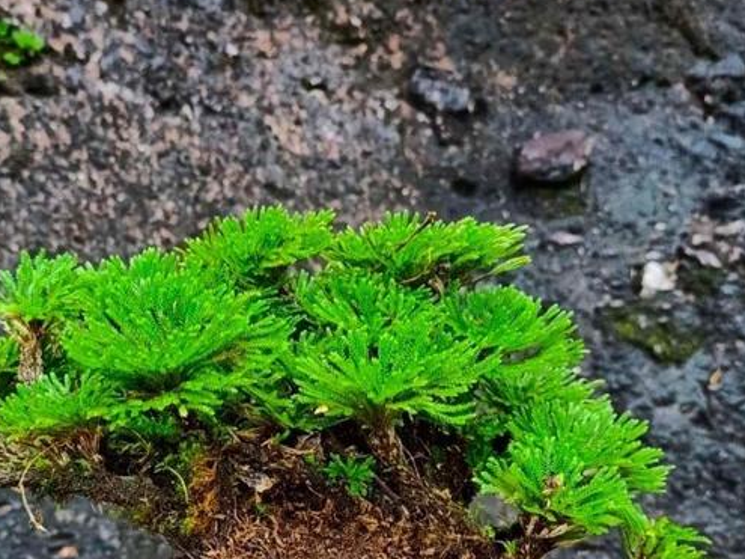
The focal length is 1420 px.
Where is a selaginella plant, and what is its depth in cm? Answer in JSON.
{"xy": [325, 472], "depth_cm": 59.2}
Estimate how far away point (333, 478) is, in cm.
59.3
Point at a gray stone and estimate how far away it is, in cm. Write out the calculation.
Location: (554, 157)
Endpoints: (513, 171), (592, 145)
Size in pixels = √((592 − 513)² + (171 − 145)²) = 83 px
True size ≈ 5.4 cm
Depth = focal length × true size ÷ size in pixels = 1420 × 5.4 ÷ 83 = 92.4 cm
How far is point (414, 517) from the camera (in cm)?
59.1
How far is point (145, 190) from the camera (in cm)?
90.0
